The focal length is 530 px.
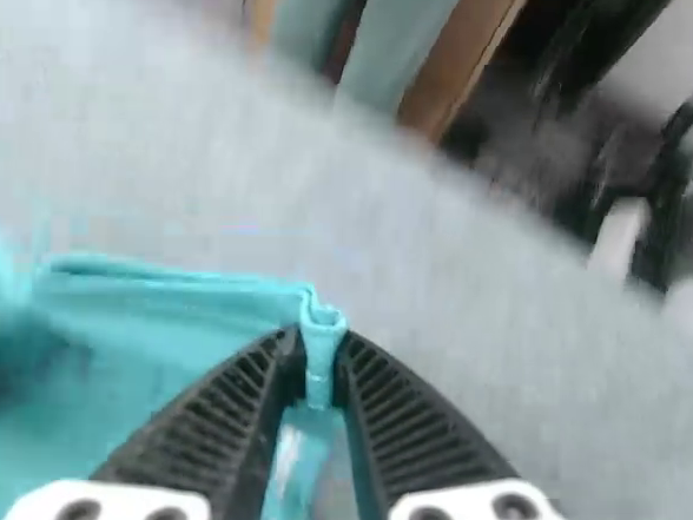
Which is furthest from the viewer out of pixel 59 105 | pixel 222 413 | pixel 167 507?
pixel 59 105

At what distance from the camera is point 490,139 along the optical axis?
131.7 cm

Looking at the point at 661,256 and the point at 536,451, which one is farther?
the point at 661,256

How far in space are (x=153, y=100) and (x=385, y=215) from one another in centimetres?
16.3

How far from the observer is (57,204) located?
0.981ft

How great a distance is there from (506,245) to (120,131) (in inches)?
10.10

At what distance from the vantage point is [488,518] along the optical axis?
7.3 centimetres

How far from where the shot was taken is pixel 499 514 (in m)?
0.075

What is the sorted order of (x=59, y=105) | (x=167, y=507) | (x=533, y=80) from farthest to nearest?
1. (x=533, y=80)
2. (x=59, y=105)
3. (x=167, y=507)

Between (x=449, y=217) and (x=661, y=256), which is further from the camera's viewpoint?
(x=661, y=256)

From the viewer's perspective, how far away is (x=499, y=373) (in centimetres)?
33.0

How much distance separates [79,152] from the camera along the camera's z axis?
0.312m

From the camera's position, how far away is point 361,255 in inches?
13.15

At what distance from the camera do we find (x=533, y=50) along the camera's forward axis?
4.799 ft

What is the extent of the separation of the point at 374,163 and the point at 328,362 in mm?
254

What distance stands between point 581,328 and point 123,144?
312mm

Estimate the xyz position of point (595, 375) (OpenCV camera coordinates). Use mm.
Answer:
(159, 74, 346)

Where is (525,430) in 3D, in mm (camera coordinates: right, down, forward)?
(106, 102, 322)

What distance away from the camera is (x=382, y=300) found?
32.7cm

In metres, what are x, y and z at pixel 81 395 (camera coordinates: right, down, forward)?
(-0.107, 0.055, 0.218)

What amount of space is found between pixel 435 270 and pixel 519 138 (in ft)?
3.649

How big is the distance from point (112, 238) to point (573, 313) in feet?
0.954
